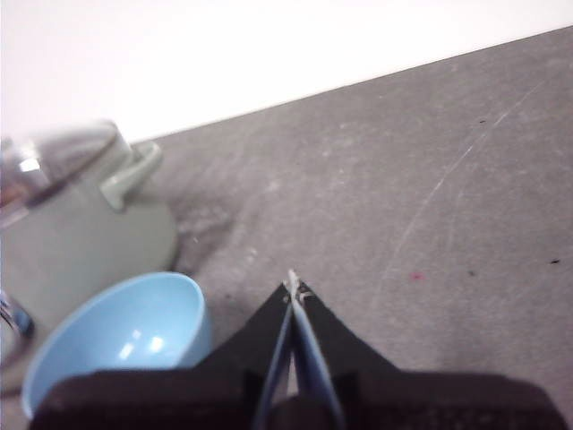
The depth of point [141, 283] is 30.7cm.
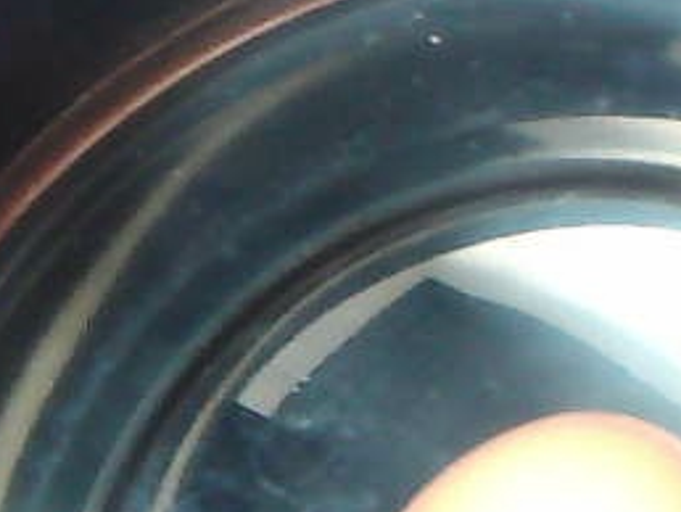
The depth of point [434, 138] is 15.2cm.
